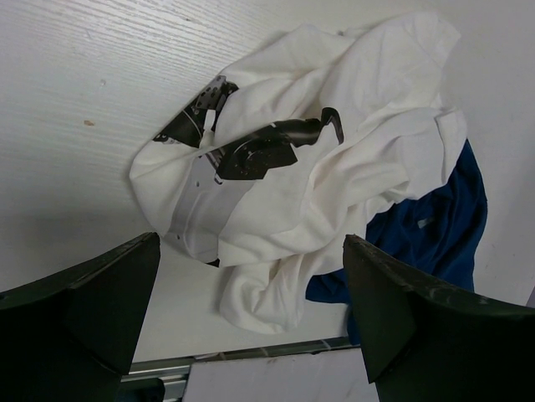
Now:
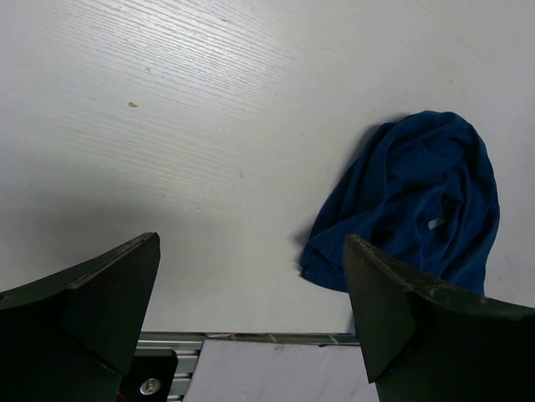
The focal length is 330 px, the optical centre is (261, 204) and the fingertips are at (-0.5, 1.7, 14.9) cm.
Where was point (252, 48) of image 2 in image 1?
[222, 50]
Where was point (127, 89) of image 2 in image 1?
[81, 105]
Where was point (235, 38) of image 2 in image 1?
[201, 40]
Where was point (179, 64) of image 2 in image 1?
[139, 72]
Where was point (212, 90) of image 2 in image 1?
[180, 99]
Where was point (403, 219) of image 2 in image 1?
[391, 222]
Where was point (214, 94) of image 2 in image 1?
[183, 104]
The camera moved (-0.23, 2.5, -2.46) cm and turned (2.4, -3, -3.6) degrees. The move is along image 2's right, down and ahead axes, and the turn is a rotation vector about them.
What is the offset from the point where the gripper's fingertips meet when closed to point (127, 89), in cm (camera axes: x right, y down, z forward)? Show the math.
In image 1: (81, 105)
Lens distortion: small
Corrected for the turn = (81, 105) rotated by (-2.4, 3, 3.6) degrees = (111, 112)
Shift in y = 112 - 89 = 23 px
Pixels from centre = 112 - 204 = -92 px
Depth = (focal length * move down - pixels from centre * move ahead) / shift = (330 * 2.5 - (-92) * (-2.46)) / 23 = (825 - 226.32) / 23 = 598.68 / 23 = 26.0 cm
Right of the camera ~ -10.7 cm
Down from the camera ~ -9.2 cm
From the fingertips = (right, down, depth) - fingertips = (-10.7, -9.2, 26.0) - (-0.5, 1.7, 14.9) = (-10.2, -10.9, 11.1) cm
Is that point where the fingertips would close? no
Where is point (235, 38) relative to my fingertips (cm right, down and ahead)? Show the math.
In image 1: (201, 40)
Lens distortion: small
Corrected for the turn = (201, 40) rotated by (-2.4, 3, 3.6) degrees = (229, 55)
Shift in y = 55 - 38 = 17 px
Pixels from centre = 55 - 204 = -149 px
Depth = (focal length * move down - pixels from centre * move ahead) / shift = (330 * 2.5 - (-149) * (-2.46)) / 17 = (825 - 366.54) / 17 = 458.46 / 17 = 27.0 cm
Right of the camera = (x - centre x) * depth / focal length = (235 - 261) * 27.0 / 330 = -2.1 cm
Down from the camera = (y - centre y) * depth / focal length = (38 - 204) * 27.0 / 330 = -13.6 cm
From the fingertips = (right, down, depth) - fingertips = (-2.1, -13.6, 27.0) - (-0.5, 1.7, 14.9) = (-1.6, -15.3, 12.1) cm
Is that point where the fingertips would close? no
